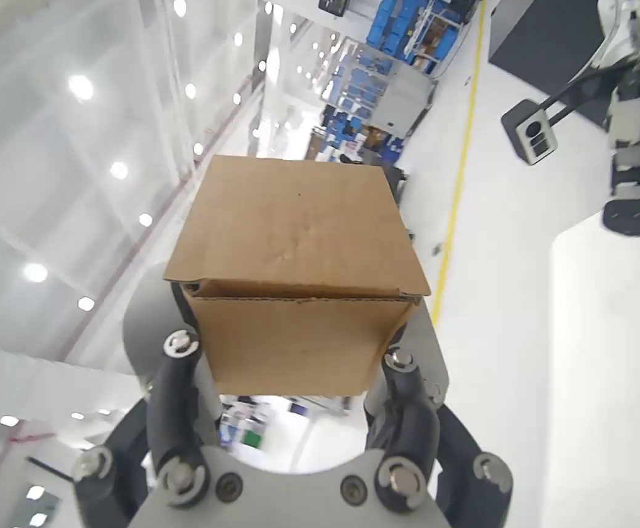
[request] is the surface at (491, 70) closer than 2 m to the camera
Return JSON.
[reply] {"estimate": false}
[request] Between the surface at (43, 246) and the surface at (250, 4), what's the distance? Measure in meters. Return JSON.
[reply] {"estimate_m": 7.6}
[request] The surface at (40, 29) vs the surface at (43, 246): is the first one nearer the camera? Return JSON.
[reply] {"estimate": true}
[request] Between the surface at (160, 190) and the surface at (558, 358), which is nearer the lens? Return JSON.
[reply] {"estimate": "surface at (558, 358)"}
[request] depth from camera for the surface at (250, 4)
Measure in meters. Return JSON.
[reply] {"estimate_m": 7.3}
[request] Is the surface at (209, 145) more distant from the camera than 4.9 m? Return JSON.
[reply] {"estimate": true}
